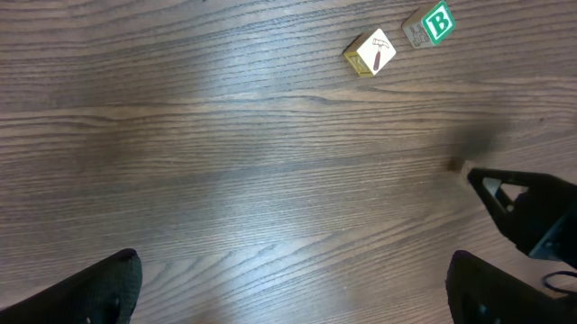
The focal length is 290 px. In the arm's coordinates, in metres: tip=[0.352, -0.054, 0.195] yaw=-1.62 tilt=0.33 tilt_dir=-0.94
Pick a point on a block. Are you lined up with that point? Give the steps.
Block: pixel (370, 53)
Where the gripper would land: (234, 146)
Error right in the image ≈ 0.122 m
Error up in the image ≈ 0.088 m
Image right, in the arm's axes = (cos(yaw), sin(yaw)) = (cos(-1.62), sin(-1.62)) = (-0.049, -0.999)
Image up, in the arm's axes = (-sin(yaw), cos(yaw)) = (0.999, -0.049)
Move = error right × image right + error up × image up = 0.122 × (-0.049, -0.999) + 0.088 × (0.999, -0.049) = (0.082, -0.126) m
Target = tip + move = (0.352, -0.054) + (0.082, -0.126) = (0.434, -0.180) m
Length of the move = √(0.082² + (-0.126)²) = 0.150 m
Lined up (within 0.02 m)? 0.150 ≥ 0.02, so no
